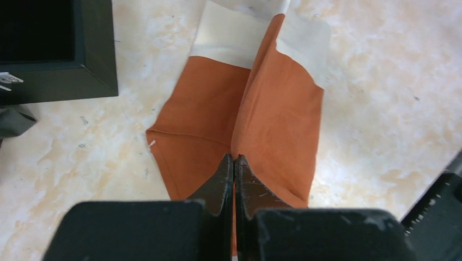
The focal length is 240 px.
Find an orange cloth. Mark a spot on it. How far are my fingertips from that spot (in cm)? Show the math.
Where the fingertips would meet: at (234, 161), depth ≈ 14.9 cm
Orange cloth: at (265, 96), depth ≈ 23.9 cm
Ahead = object depth − fingertip depth = 23.9 − 14.9 = 9.0 cm
Right of the fingertips ≈ 3.1 cm
Down from the fingertips ≈ -5.4 cm
Distance = √(ahead² + right² + down²) = √(9.0² + 3.1² + (-5.4)²) = 10.9 cm
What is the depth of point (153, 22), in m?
0.26
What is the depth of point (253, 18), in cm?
27.9
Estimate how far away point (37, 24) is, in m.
0.23
